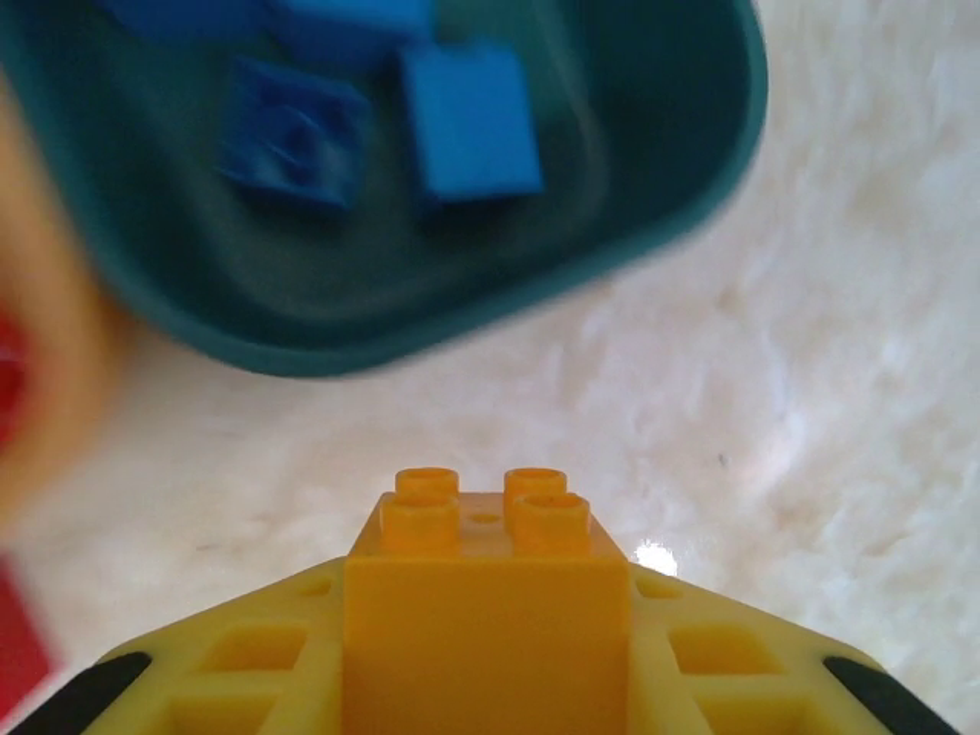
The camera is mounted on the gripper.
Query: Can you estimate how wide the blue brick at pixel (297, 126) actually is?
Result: About 3.5 cm.
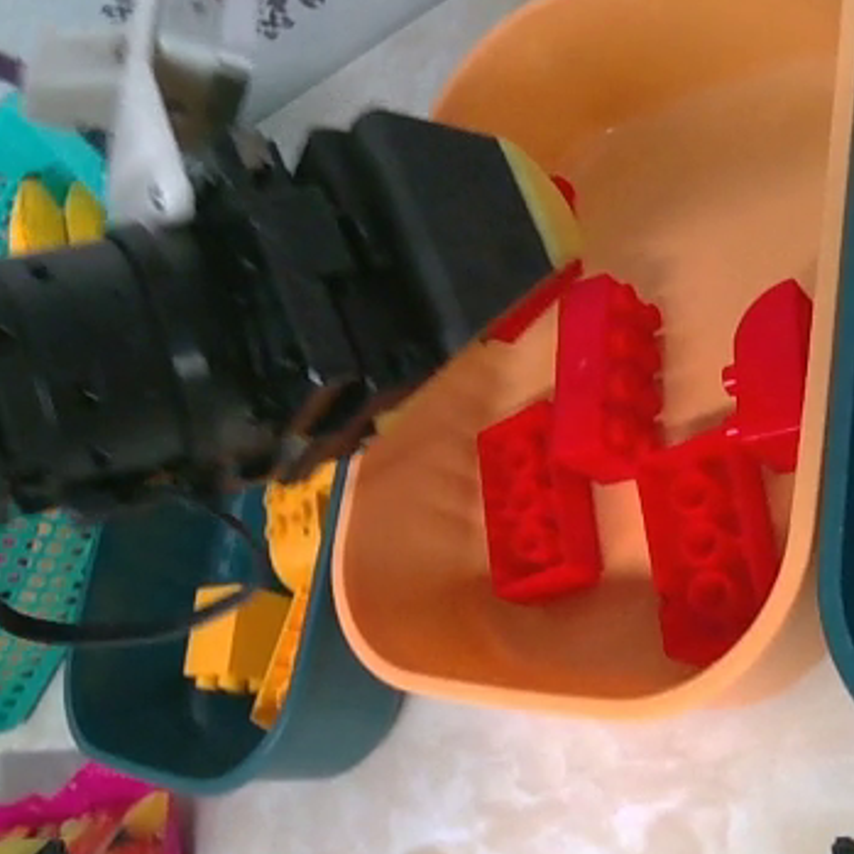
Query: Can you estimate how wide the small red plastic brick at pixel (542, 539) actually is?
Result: About 3.8 cm.
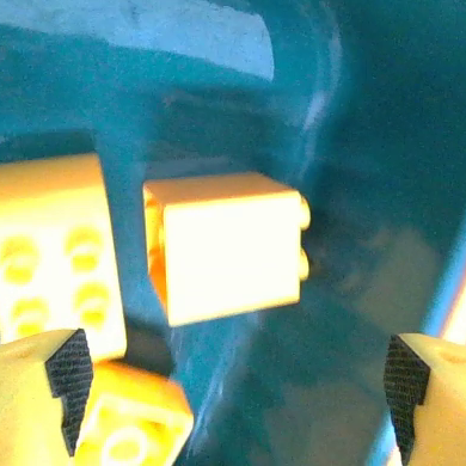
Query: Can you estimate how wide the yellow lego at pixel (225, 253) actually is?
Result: About 4.6 cm.
